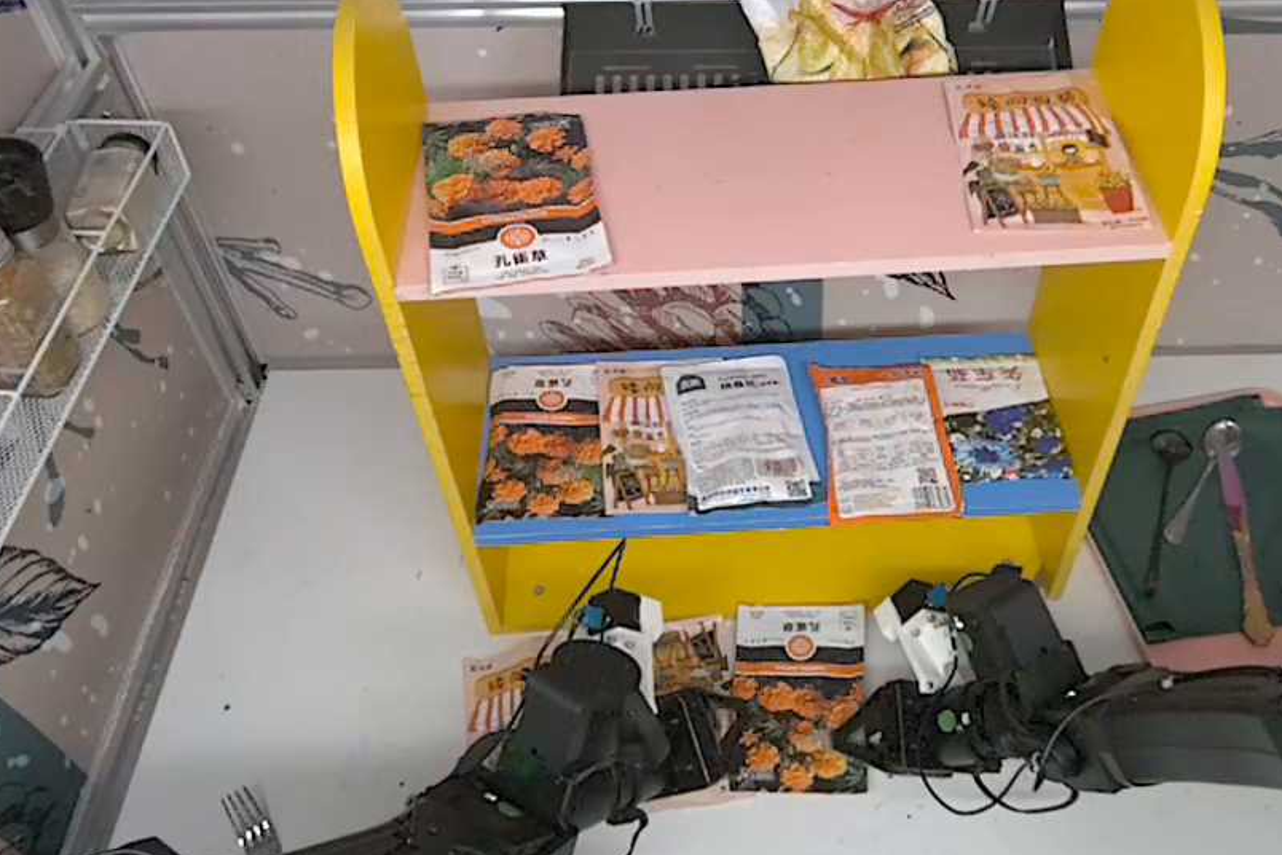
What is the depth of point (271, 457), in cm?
118.5
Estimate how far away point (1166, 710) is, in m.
0.644
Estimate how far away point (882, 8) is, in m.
0.866
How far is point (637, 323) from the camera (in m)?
1.260
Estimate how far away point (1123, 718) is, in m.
0.679
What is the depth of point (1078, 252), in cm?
73.3
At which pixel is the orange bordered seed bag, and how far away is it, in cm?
(882, 431), 98.1 cm
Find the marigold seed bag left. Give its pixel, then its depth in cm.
(512, 197), 77.2 cm
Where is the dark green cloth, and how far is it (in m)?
(1164, 508), 1.103 m
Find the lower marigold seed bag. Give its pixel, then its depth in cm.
(542, 461), 96.3 cm
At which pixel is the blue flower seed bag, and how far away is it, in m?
(1010, 458), 0.951 m
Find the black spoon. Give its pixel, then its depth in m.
(1171, 447), 1.142 m
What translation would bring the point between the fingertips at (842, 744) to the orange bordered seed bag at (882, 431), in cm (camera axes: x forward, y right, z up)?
4.0, 3.7, 25.4
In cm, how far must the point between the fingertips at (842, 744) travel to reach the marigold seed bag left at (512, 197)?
49.9
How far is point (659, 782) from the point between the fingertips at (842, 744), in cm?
21.5
